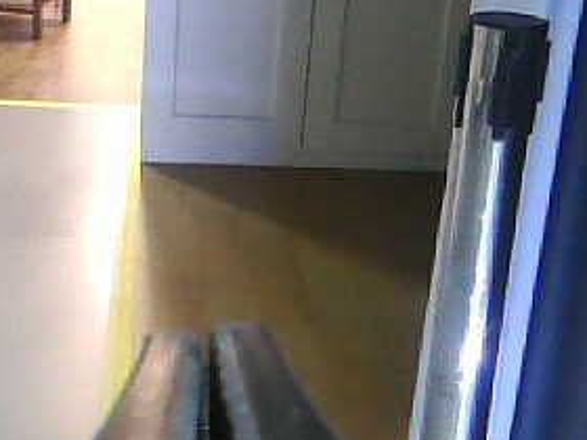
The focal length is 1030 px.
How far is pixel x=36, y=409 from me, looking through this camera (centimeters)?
181.7 cm
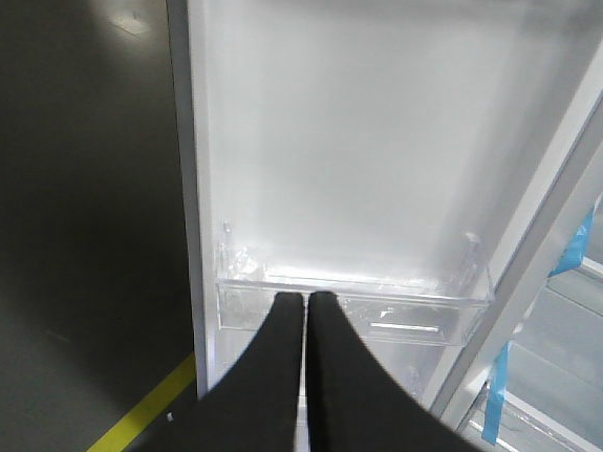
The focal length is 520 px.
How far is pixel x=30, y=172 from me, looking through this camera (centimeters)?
172.0 cm
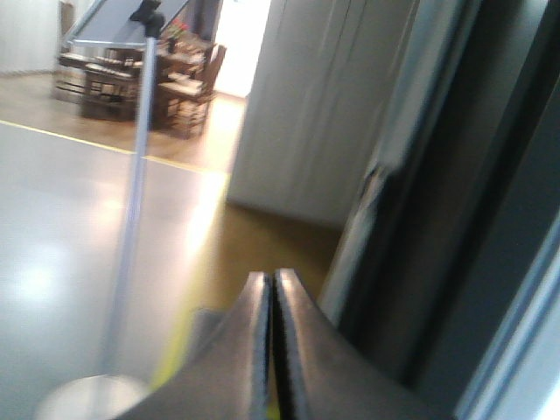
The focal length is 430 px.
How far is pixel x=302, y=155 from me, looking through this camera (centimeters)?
296.3 cm
